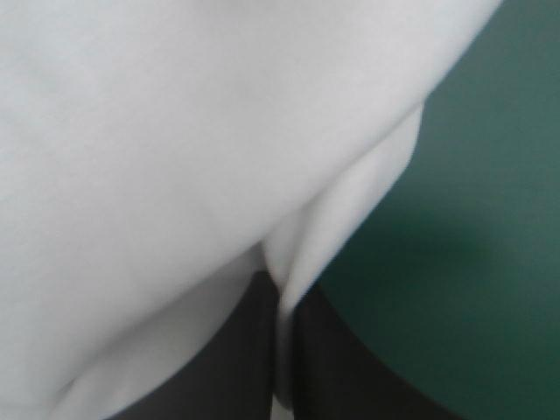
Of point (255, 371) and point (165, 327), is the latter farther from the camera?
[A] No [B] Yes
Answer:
B
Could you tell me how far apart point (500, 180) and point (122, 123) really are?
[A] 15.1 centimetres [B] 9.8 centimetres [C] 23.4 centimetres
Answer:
B
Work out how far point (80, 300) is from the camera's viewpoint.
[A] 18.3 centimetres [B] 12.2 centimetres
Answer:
B
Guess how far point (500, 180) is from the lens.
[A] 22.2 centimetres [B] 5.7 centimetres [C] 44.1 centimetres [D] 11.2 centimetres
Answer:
D
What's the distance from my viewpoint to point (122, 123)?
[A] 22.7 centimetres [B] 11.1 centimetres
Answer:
B
